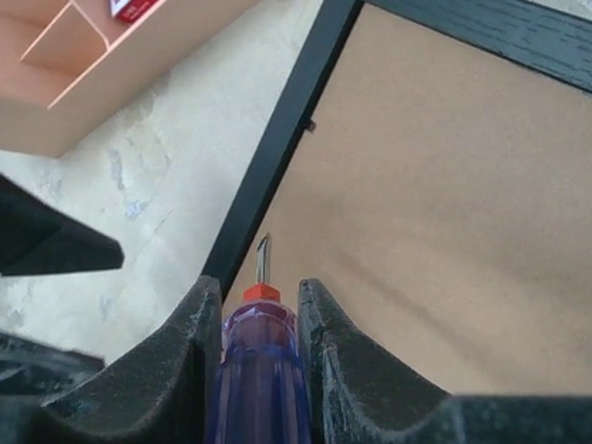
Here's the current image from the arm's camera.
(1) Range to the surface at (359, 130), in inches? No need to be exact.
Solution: 10 inches
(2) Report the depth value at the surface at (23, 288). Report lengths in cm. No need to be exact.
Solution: 51 centimeters
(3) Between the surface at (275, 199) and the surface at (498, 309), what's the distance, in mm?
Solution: 113 millimeters
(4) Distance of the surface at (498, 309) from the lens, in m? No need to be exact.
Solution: 0.20 meters
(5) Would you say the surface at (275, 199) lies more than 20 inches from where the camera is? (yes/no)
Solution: no
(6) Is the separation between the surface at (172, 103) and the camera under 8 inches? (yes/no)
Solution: no
